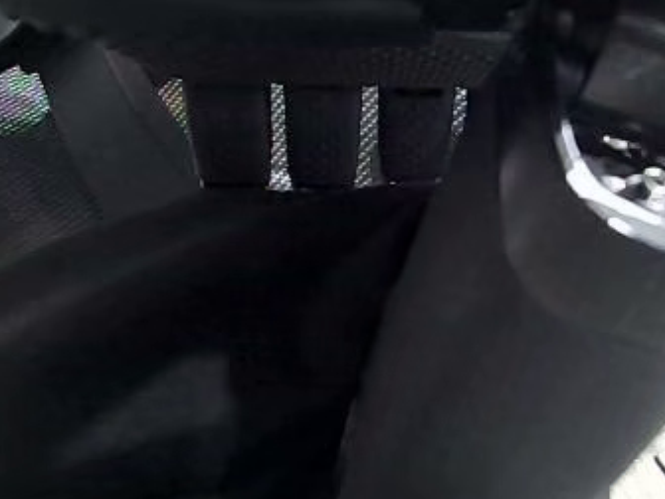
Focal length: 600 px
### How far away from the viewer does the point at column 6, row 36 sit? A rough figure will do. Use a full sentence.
The point at column 6, row 36 appears at a camera distance of 57 centimetres.

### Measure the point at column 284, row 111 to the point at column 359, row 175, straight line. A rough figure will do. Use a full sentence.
The segment joining the point at column 284, row 111 and the point at column 359, row 175 has a length of 2 centimetres.

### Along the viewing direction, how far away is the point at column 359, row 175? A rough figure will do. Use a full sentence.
The photo places the point at column 359, row 175 at a depth of 12 centimetres.

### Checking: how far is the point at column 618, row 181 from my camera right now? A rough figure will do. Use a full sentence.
Measured from the camera, the point at column 618, row 181 is 6 centimetres away.

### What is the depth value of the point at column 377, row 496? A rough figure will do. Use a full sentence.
Measured from the camera, the point at column 377, row 496 is 8 centimetres away.

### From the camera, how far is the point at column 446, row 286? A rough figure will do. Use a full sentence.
Looking through the camera, the point at column 446, row 286 is about 7 centimetres away.

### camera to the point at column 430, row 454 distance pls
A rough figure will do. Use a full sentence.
The camera sees the point at column 430, row 454 at a depth of 7 centimetres.

